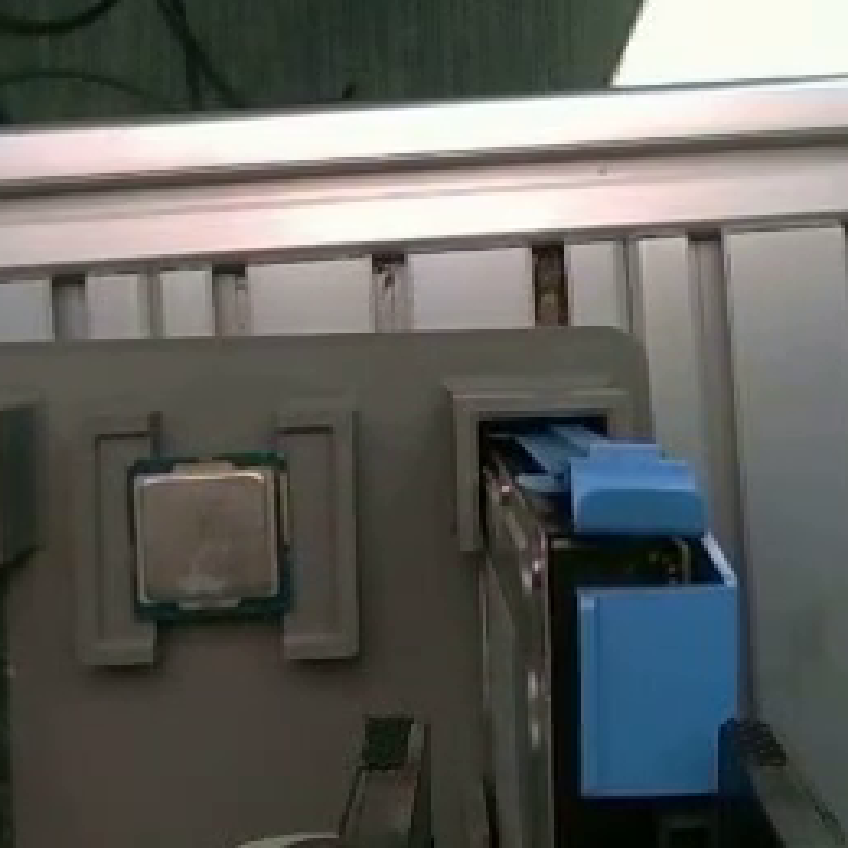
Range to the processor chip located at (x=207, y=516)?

It's roughly 0.299 m from the lens.

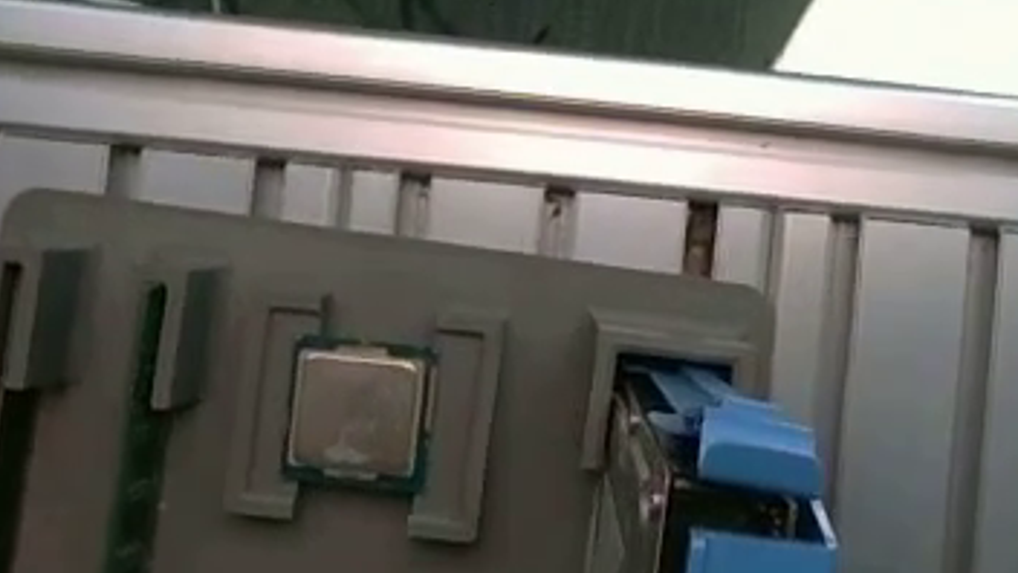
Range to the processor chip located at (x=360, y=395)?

It's roughly 0.292 m from the lens.

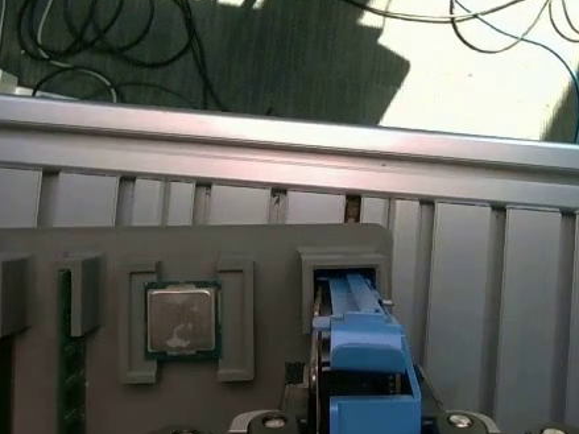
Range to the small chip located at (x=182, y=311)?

It's roughly 0.250 m from the lens.

